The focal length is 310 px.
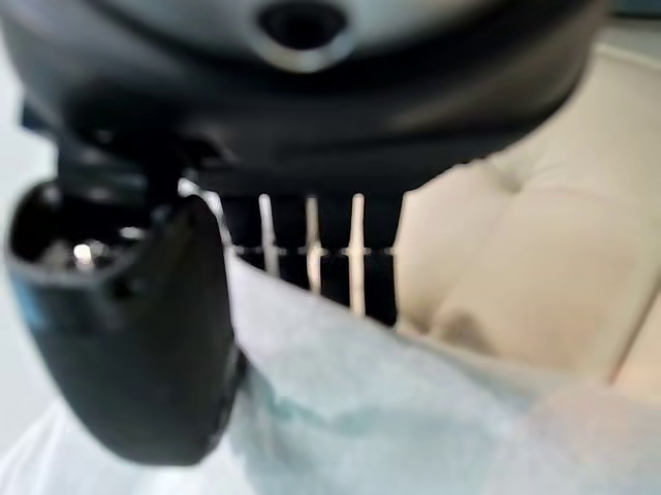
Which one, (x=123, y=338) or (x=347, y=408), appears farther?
(x=347, y=408)

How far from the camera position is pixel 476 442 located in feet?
0.360

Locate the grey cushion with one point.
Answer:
[412, 414]

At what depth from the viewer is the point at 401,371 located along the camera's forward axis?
0.116 meters

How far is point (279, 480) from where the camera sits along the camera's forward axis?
11.2cm

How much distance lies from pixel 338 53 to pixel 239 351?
0.306 ft

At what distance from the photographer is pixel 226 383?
0.307 feet

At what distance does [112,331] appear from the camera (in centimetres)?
5.9

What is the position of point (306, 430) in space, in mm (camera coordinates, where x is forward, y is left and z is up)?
(115, 9, -64)

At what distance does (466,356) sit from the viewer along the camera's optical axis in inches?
4.72

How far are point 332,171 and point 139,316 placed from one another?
0.160 feet

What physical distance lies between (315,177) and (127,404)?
69mm

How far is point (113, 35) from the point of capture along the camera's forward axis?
1.54 inches

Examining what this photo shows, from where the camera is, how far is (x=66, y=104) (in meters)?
0.049

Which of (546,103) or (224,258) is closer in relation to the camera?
(546,103)

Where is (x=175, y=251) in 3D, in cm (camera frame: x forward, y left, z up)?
(6.2, 3.1, 0.1)

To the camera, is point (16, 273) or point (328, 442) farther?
point (328, 442)

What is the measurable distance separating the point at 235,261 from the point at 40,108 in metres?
0.074
